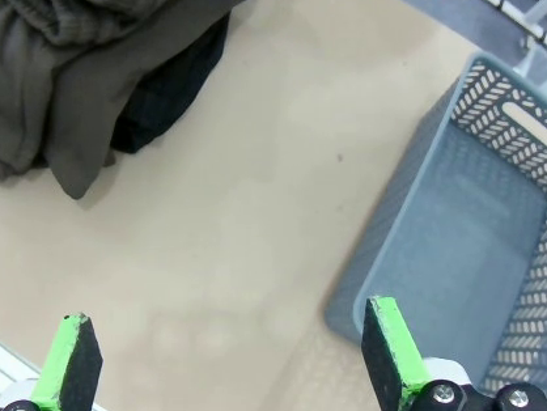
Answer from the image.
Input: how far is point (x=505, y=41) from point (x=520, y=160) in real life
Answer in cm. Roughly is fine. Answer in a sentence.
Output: Point (x=520, y=160) and point (x=505, y=41) sit about 153 centimetres from each other.
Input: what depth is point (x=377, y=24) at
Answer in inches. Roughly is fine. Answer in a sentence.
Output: From the viewpoint of this photo, point (x=377, y=24) is 22 inches away.
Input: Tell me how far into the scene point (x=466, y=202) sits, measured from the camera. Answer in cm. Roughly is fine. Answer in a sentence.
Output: Point (x=466, y=202) sits 52 centimetres from the camera.
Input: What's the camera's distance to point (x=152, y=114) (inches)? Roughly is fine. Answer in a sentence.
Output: The range from the camera to point (x=152, y=114) is 16 inches.
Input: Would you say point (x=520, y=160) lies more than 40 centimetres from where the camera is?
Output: yep
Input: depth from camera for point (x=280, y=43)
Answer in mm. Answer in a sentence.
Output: The z-distance from the camera to point (x=280, y=43) is 530 millimetres.
